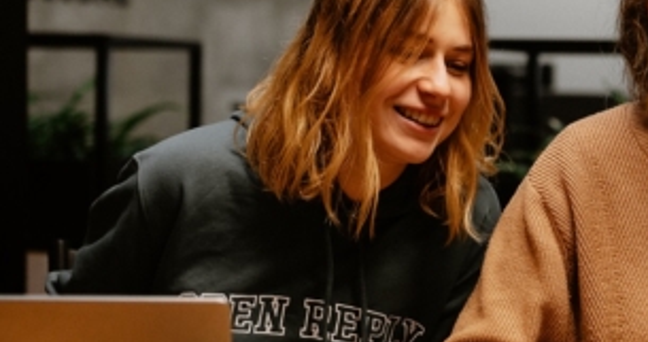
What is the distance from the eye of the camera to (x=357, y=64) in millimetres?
1598

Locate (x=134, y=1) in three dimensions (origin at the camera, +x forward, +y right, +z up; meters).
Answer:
(5.44, -0.84, 0.76)

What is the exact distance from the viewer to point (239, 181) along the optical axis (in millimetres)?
1674

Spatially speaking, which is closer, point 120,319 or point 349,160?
point 120,319

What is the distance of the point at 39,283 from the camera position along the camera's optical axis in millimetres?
3424

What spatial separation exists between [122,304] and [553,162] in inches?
26.6

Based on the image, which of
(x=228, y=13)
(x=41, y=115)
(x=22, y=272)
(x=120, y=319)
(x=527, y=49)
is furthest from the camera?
(x=228, y=13)

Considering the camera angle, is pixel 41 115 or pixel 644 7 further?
pixel 41 115

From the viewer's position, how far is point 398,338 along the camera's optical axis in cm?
164

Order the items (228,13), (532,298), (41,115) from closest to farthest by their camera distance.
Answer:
(532,298) → (41,115) → (228,13)

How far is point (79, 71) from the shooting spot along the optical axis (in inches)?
198

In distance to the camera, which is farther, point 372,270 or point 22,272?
point 22,272

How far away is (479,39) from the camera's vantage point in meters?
1.62

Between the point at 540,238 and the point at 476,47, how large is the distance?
30 cm

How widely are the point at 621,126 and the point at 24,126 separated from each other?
1.52 metres

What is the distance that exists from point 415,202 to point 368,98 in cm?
18

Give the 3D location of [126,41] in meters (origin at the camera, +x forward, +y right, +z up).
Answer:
(3.66, -0.59, 0.39)

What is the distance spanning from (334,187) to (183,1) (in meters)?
4.30

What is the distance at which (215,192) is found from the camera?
1.67 m

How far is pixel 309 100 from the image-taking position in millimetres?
1628

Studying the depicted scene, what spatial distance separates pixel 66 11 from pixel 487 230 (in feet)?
11.6

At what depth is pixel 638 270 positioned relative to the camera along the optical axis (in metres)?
1.46

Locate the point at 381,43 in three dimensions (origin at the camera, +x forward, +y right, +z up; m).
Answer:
(1.58, 0.08, 0.17)
